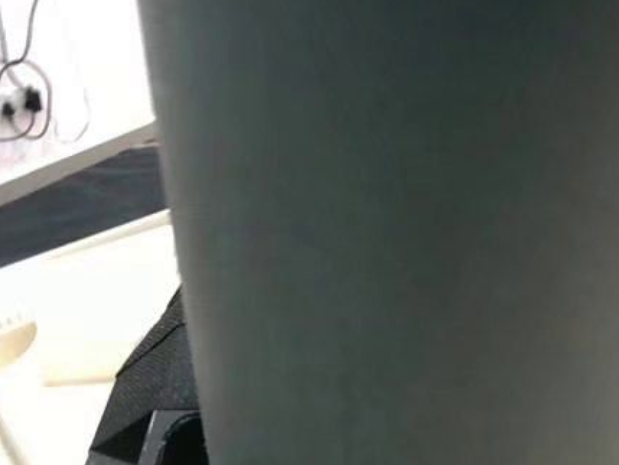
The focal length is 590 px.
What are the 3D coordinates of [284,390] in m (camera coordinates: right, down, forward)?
(-0.002, 0.015, 0.056)

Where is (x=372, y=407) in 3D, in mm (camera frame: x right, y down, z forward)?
(6, 16, 54)

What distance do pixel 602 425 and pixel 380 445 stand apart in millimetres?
21

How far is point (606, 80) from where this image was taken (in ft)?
0.13

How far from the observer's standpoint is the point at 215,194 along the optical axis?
0.05m

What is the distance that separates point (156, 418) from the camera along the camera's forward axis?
6.7cm

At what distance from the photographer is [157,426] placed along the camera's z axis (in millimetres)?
66

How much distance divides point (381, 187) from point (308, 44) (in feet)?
0.04

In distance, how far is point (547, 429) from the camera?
0.05 metres

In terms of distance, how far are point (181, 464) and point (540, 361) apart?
0.04 metres

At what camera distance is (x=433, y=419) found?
0.05m

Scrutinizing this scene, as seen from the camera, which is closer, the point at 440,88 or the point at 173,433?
the point at 440,88

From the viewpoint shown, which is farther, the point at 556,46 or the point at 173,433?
the point at 173,433

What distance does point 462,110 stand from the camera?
0.04 m

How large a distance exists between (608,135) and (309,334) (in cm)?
2.9

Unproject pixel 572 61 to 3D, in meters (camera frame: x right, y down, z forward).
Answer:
(0.018, -0.012, 0.039)

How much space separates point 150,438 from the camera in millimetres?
65

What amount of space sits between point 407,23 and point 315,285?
0.02m

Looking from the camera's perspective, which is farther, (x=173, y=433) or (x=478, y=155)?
(x=173, y=433)

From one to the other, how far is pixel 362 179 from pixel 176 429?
39 mm

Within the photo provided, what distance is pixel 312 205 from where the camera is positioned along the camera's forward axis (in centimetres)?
4.6
